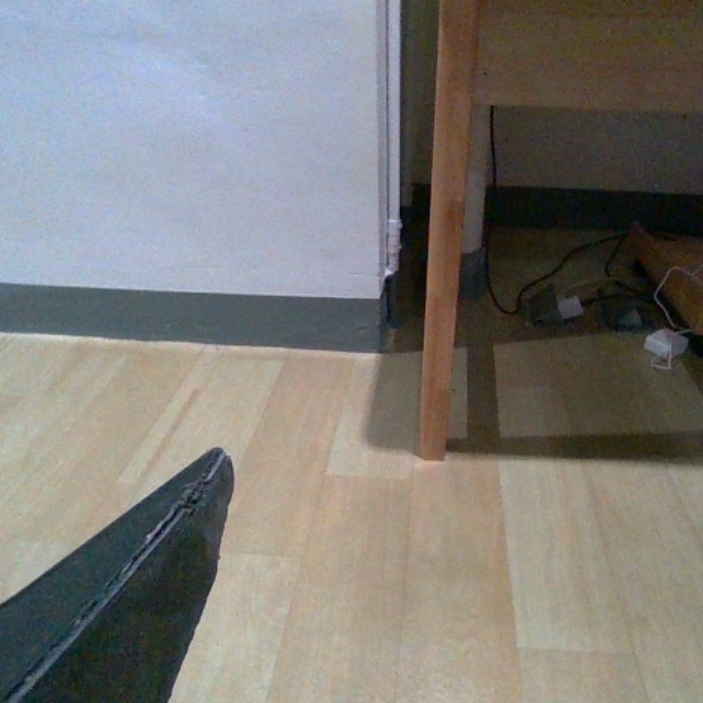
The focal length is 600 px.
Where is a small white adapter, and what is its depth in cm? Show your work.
Pixel: (664, 341)
Edges: (648, 336), (684, 352)
Apparent span = sqrt((684 - 648)^2 + (352 - 336)^2) = 39 px
Actual span: about 7.0 cm
Depth = focal length * actual span / apparent span = 600 * 7.0 / 39 = 107.7 cm
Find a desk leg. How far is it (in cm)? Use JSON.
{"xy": [436, 344], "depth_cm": 73.2}
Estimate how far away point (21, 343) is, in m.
1.070
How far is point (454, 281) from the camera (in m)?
0.717
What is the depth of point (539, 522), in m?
0.774
